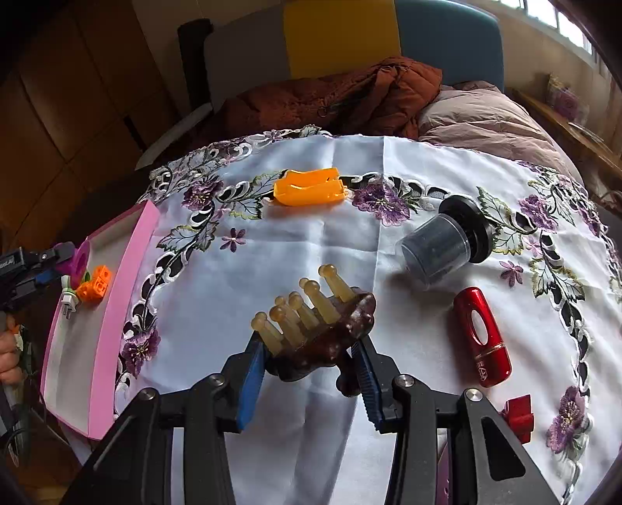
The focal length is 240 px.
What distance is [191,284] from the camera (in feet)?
0.667

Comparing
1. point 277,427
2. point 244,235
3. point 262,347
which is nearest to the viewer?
point 262,347

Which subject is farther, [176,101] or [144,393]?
[176,101]

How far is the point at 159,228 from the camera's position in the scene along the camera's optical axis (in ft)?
0.866

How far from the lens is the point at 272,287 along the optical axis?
0.188 m

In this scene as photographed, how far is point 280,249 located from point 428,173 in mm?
191

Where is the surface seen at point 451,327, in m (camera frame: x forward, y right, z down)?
(0.148, 0.102, 0.040)

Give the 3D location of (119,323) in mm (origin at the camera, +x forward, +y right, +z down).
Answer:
(183, -193, 52)

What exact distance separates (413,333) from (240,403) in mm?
126

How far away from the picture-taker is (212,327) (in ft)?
0.576

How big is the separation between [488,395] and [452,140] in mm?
426

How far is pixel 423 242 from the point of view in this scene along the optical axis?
144 millimetres

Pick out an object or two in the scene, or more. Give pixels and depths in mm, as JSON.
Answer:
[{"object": "brown massage comb", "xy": [315, 330], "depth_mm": 107}, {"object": "embroidered cloth", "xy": [311, 232], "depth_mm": 211}, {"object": "orange clip", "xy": [308, 186], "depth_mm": 215}]

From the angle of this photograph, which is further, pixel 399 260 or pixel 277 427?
pixel 399 260

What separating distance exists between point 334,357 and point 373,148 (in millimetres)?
271

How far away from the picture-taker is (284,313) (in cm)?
11.6

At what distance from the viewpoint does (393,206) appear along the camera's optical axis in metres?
0.215

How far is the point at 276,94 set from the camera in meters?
0.547
